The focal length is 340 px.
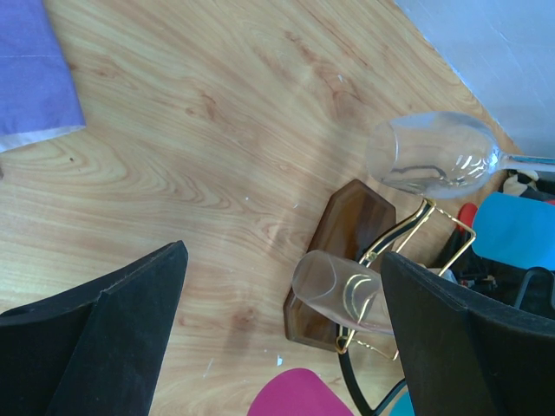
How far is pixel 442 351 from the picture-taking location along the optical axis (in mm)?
90

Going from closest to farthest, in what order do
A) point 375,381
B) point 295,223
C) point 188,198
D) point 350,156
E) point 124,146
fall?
1. point 124,146
2. point 188,198
3. point 295,223
4. point 350,156
5. point 375,381

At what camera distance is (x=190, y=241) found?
1.075 ft

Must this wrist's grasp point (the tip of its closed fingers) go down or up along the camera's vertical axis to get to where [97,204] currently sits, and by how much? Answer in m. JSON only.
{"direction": "up", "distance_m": 0.024}

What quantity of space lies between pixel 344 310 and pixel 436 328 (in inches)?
7.36

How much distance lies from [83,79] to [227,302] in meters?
0.24

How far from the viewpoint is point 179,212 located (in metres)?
0.32

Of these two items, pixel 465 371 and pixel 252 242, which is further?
pixel 252 242

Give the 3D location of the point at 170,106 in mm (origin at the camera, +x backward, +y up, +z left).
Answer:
(-299, 93, 100)

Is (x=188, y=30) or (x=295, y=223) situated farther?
(x=295, y=223)

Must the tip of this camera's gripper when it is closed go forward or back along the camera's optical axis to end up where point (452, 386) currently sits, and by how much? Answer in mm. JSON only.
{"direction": "back", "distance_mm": 64}

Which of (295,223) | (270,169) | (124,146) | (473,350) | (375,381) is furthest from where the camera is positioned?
(375,381)

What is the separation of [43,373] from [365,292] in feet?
0.78

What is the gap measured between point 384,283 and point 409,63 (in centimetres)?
42.2

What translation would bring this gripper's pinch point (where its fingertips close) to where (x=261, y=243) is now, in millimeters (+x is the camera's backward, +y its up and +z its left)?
(-225, -17, 23)

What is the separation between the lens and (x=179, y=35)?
0.29 meters

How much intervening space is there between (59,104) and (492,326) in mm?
274

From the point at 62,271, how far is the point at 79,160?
0.298 feet

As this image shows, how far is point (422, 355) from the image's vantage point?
102mm

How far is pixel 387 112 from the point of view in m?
0.45

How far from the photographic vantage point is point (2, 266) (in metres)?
0.25

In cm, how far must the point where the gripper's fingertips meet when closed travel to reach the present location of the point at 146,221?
19.5

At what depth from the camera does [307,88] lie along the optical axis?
378 mm

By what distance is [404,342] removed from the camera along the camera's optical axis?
0.388 feet

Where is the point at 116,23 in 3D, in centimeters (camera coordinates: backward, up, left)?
(-26.7, 15.0, 13.3)

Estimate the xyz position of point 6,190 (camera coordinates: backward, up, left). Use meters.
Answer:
(-0.244, 0.015, 0.201)

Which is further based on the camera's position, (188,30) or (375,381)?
(375,381)
